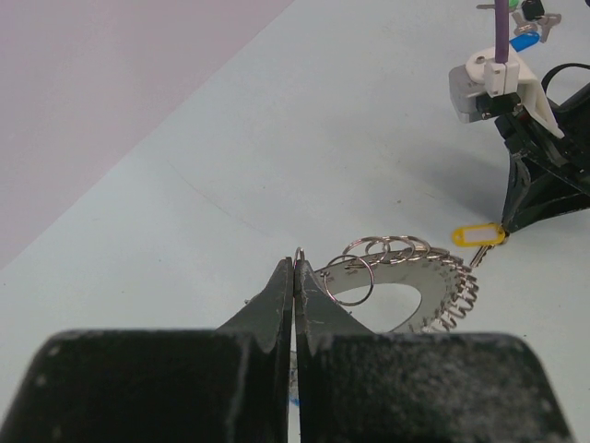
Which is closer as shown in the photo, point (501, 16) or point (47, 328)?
point (501, 16)

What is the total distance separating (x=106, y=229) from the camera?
0.556 meters

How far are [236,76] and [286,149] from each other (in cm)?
21.7

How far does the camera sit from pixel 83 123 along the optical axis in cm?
55.8

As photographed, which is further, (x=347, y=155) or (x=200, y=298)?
(x=347, y=155)

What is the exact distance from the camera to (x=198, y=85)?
651 millimetres

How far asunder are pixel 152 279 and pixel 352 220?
0.902ft

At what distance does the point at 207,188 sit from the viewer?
528 mm

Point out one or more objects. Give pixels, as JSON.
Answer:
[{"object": "keyring", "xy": [432, 281]}]

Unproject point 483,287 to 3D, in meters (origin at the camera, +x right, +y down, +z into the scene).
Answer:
(0.178, 0.060, 0.343)

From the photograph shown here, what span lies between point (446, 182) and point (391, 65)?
223 millimetres

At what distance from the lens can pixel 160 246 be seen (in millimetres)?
503

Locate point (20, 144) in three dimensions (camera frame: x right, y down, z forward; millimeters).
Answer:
(-403, -116, 519)

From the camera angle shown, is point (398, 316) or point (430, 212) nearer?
point (398, 316)

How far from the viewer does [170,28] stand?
22.38 inches

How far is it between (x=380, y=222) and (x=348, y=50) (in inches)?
12.64

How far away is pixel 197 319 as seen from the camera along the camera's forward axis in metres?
0.428

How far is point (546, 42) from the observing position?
0.456 m
